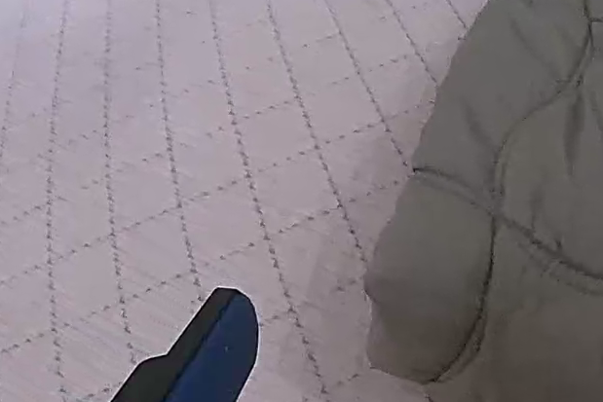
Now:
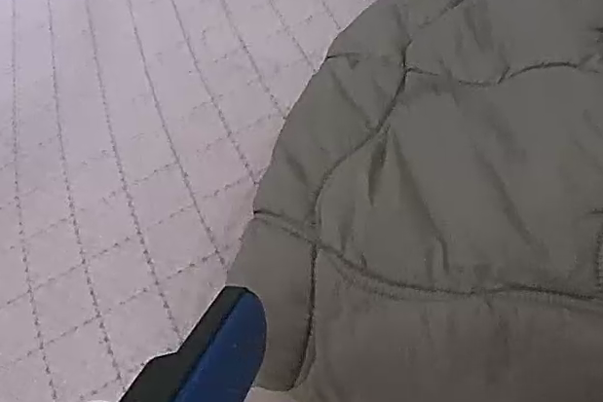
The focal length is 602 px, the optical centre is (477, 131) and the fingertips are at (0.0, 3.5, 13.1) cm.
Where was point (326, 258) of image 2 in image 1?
[510, 236]
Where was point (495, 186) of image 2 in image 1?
out of view
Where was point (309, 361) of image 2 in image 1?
[469, 356]
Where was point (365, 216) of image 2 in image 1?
[561, 189]
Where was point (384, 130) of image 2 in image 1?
[575, 87]
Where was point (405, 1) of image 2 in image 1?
out of view
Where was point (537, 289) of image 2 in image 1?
out of view
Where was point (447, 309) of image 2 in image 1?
out of view
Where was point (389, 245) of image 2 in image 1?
[590, 228]
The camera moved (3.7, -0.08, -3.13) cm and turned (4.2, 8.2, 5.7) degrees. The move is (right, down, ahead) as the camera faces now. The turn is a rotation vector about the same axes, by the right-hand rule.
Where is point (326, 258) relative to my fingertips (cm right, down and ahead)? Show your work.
Same point in image 1: (510, 236)
Lens distortion: small
Without the rotation = (510, 236) rotated by (-4.2, -8.2, -5.7) degrees = (436, 283)
Disparity in x = 436 - 326 = 110 px
Pixels from centre = 436 - 477 = -41 px
Depth = (focal length × move right - pixels from centre × move ahead) / disparity = (602 × 3.7 - (-41) × (-3.13)) / 110 = (2227.4 - 128.33) / 110 = 2099.07 / 110 = 19.1 cm
Right of the camera ≈ -5.0 cm
Down from the camera ≈ 4.2 cm
Offset = (right, down, depth) - fingertips = (-5.0, 4.2, 19.1) - (0.0, 3.5, 13.1) = (-5.0, 0.7, 6.0) cm
Between the fingers? no
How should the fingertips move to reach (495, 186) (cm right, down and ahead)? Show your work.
Same point in image 1: out of view, so can't triangulate
Depth ≈ 19.4 cm
Right of the camera = (x - centre x) × depth / focal length = (495 - 477) × 19.4 / 602 = 0.6 cm
Down from the camera = (y - centre y) × depth / focal length = (186 - 131) × 19.4 / 602 = 1.8 cm
Offset = (right, down, depth) - fingertips = (0.6, 1.8, 19.4) - (0.0, 3.5, 13.1) = (0.6, -1.7, 6.3) cm
Between the fingers? no
